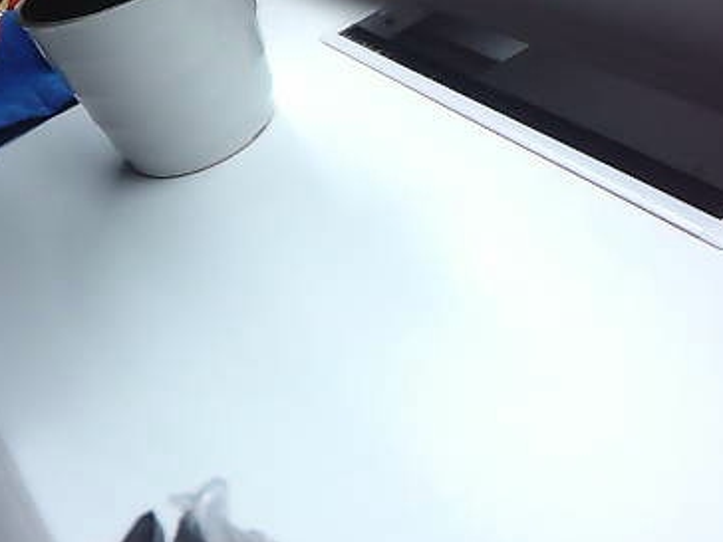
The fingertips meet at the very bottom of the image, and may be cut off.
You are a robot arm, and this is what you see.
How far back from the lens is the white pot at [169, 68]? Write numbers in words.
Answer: fifty-one centimetres
